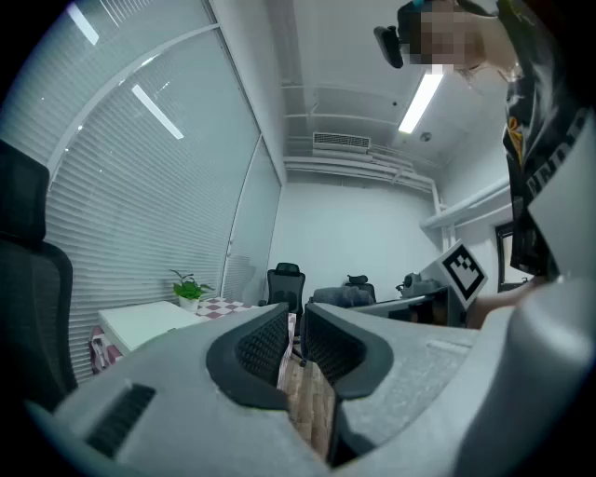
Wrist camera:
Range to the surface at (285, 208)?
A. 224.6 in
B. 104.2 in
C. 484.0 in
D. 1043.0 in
B.
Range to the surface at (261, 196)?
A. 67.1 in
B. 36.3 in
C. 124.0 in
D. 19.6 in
A.
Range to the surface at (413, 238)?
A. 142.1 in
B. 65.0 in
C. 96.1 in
C.
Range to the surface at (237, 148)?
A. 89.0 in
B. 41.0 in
B.
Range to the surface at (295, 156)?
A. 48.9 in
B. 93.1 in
B.
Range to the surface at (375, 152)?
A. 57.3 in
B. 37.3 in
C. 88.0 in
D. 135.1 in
C.
